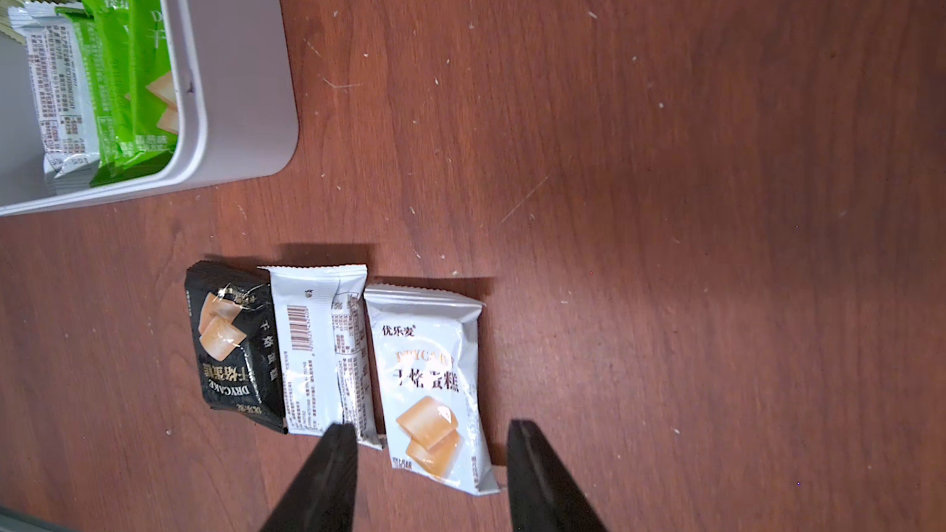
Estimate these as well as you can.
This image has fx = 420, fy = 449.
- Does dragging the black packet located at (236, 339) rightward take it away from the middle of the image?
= no
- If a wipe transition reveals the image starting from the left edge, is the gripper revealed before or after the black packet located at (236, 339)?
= after
